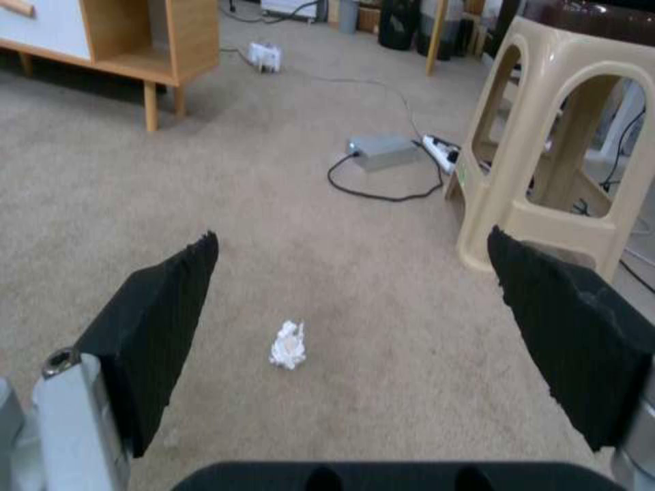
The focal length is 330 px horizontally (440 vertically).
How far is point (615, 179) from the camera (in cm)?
141.0
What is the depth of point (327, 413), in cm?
52.7
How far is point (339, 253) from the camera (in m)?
0.82
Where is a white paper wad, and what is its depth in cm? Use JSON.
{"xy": [288, 345], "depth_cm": 56.3}
